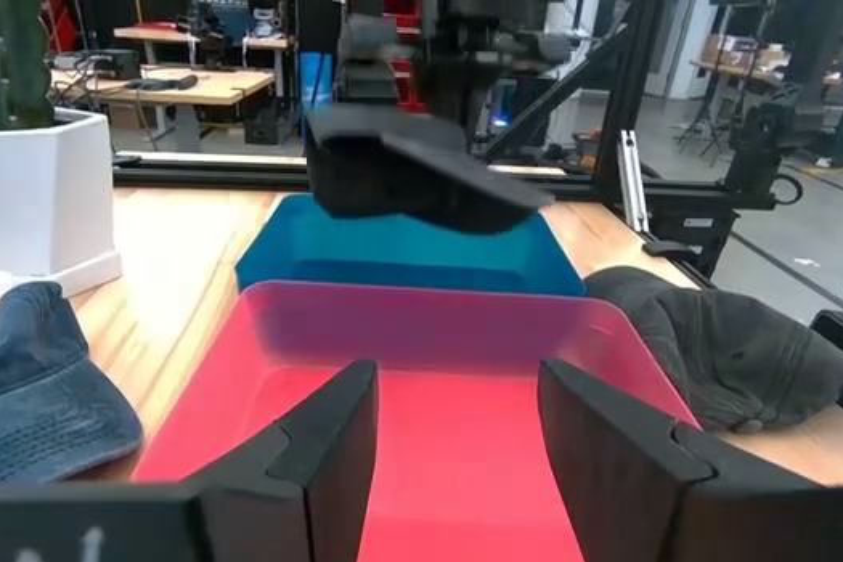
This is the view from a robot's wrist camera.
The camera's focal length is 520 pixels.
How far is it, along the gripper's heading, from the fingertips to the red tray at (464, 511)?
a. 12.6cm b. 23.9cm
a. 12.6cm
Left or right: where is the grey hat at (757, 371) relative to the jaws?
a. right b. left
a. right
Tell me how much farther the gripper must advance to line up with the grey hat at (757, 371).
a. 40.9cm b. 13.5cm c. 7.7cm d. 23.5cm
d. 23.5cm
How far off is the denim hat at (15, 415) from the fingertips in each gripper direction?
a. 22.1cm to the left, 9.8cm up, 13.6cm forward b. 22.1cm to the right, 9.8cm down, 13.6cm forward c. 22.1cm to the left, 9.8cm down, 13.6cm forward d. 22.1cm to the right, 9.8cm up, 13.6cm forward
c. 22.1cm to the left, 9.8cm down, 13.6cm forward
